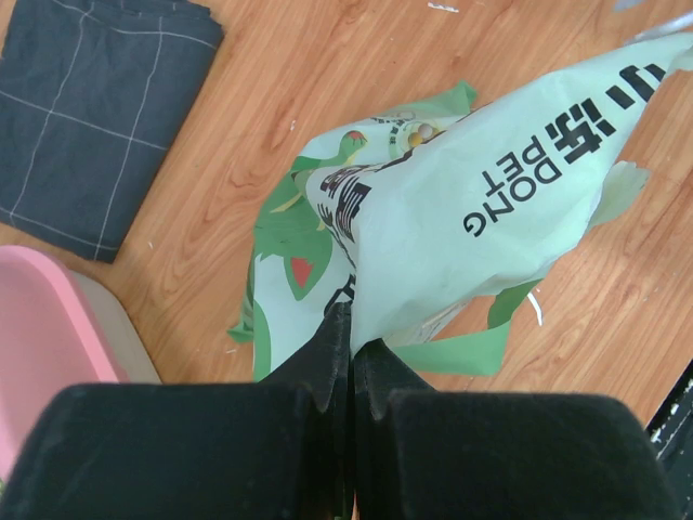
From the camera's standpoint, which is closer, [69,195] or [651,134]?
[651,134]

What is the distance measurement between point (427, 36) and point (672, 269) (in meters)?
0.258

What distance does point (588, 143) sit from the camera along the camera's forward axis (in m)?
0.113

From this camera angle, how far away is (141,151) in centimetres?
36.1

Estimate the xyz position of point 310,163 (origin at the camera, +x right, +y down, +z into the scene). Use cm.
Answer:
(-2.5, -5.8, 24.3)

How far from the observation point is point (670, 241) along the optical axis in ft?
0.990

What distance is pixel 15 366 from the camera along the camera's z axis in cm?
24.5

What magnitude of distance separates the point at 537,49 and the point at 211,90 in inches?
10.83

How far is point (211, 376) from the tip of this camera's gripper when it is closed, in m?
0.252

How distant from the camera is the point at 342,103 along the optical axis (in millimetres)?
353

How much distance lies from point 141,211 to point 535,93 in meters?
0.358

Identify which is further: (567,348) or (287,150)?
(287,150)

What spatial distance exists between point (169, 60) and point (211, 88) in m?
0.039

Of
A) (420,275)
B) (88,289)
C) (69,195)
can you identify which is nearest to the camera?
(420,275)

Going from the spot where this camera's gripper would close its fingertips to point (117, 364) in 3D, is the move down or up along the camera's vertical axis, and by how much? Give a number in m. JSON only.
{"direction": "down", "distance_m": 0.051}

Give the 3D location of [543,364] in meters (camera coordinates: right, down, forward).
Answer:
(0.141, 0.075, 0.312)

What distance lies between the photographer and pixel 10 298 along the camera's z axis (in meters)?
0.267

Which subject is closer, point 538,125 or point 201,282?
point 538,125

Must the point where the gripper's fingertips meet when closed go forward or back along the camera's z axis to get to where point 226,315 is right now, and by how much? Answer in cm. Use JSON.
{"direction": "forward", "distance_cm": 20.9}

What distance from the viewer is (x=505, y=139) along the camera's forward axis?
0.379 feet

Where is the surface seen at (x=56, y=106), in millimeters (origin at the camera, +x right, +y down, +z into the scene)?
(-264, -140, 372)

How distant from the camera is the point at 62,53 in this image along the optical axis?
0.377 meters

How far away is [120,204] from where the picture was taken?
0.364 metres

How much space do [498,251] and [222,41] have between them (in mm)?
361

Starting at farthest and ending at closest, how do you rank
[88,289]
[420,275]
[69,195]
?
[69,195]
[88,289]
[420,275]

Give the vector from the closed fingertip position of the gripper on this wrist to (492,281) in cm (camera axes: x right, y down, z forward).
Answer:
(4.0, -1.4, -3.1)
